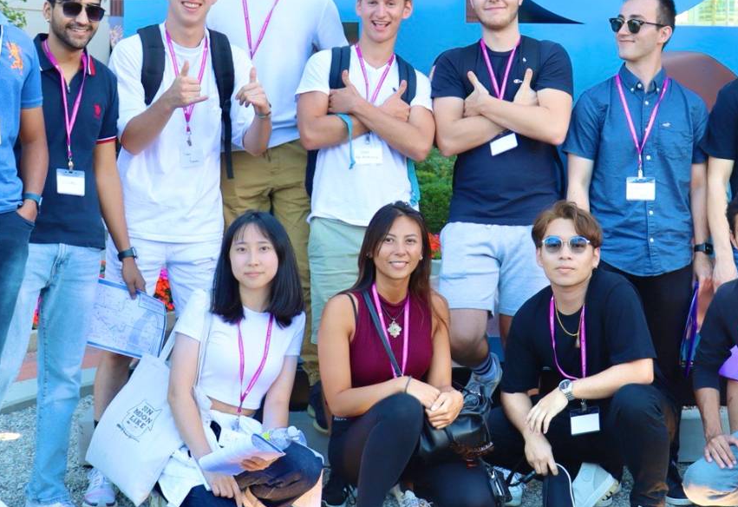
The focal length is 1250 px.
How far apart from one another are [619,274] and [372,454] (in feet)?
3.87

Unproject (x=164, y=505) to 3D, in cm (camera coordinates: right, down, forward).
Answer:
(-73, 90, 463)

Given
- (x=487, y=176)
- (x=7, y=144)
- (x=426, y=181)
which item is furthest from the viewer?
(x=426, y=181)

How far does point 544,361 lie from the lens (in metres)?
4.54

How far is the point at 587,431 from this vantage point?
14.5 feet

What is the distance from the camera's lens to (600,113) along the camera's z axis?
5104 millimetres

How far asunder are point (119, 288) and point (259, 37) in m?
1.27

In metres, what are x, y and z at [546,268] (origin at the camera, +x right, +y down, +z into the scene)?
(0.63, 0.05, 4.41)

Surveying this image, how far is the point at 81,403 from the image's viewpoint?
704 cm

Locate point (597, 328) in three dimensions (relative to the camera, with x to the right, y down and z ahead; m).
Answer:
(0.82, 0.27, 4.44)

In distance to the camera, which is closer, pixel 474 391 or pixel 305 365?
pixel 474 391

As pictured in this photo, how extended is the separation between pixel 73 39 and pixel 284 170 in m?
1.24

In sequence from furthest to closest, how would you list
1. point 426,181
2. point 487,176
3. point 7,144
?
point 426,181
point 487,176
point 7,144

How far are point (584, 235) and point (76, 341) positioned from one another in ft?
6.23

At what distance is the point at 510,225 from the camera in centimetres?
515

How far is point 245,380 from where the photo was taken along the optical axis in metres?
4.51

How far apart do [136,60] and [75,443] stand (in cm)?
222

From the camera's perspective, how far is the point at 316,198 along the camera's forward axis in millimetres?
5278

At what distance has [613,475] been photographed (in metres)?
4.63

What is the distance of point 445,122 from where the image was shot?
5.09m

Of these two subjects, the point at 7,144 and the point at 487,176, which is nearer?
the point at 7,144

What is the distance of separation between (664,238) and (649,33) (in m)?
0.84

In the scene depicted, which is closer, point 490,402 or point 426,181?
point 490,402
